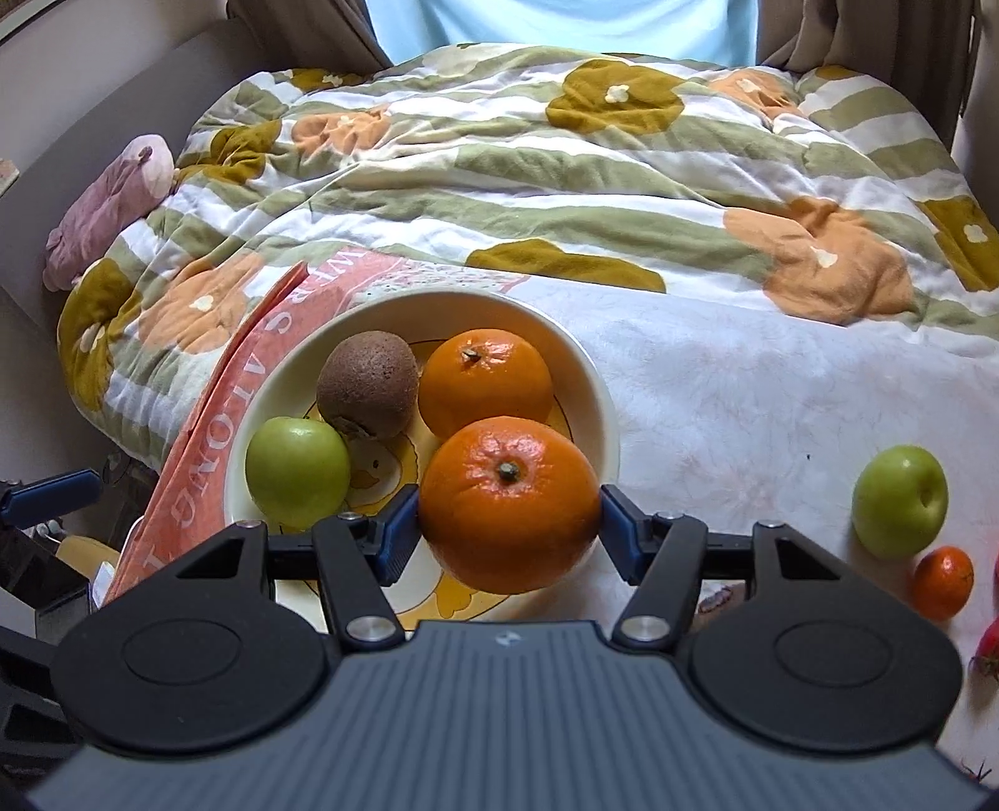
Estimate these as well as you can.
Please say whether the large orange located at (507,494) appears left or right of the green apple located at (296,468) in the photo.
right

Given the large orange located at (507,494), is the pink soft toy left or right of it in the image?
left

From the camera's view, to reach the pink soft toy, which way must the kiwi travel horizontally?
left

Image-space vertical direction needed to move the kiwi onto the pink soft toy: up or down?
up

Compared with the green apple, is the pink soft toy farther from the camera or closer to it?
farther

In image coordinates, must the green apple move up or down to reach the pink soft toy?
up

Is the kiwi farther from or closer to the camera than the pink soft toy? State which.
closer

